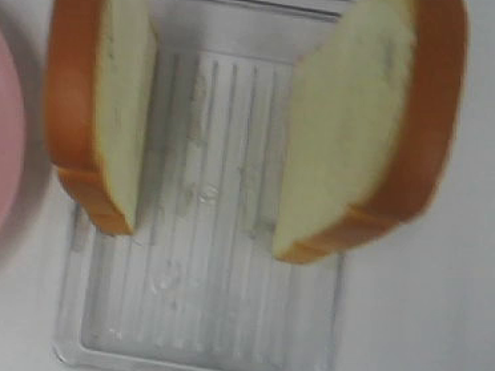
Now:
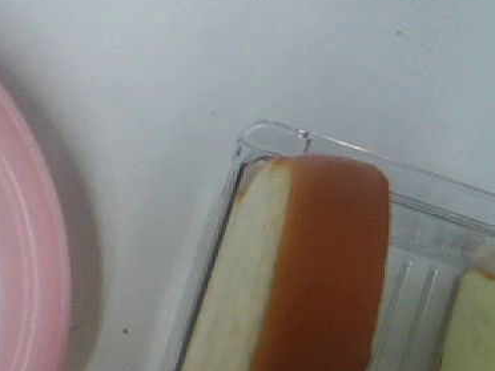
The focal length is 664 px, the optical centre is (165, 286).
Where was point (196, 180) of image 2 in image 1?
hidden
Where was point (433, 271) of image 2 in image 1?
[273, 71]
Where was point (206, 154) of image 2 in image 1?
hidden
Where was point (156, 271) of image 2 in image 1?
hidden
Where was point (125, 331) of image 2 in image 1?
hidden
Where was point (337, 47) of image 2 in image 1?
out of view
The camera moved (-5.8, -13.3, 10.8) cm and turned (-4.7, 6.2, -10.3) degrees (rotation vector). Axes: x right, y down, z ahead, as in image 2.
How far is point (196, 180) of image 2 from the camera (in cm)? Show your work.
Same point in image 1: hidden, so can't triangulate
Estimated depth: about 24.0 cm
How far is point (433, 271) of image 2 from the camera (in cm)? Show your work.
Same point in image 1: (273, 71)
Lens distortion: small
Without the rotation = (273, 71) rotated by (4.7, -6.2, 10.3) degrees = (245, 30)
Parallax in y = 30 - 271 = -241 px
Pixels from centre = 30 - 286 = -256 px
Depth = (focal length * move down - pixels from centre * move ahead) / parallax = (664 * (-13.3) - (-256) * 10.8) / (-241) = (-8831.2 - (-2764.8)) / (-241) = -6066.4 / (-241) = 25.2 cm
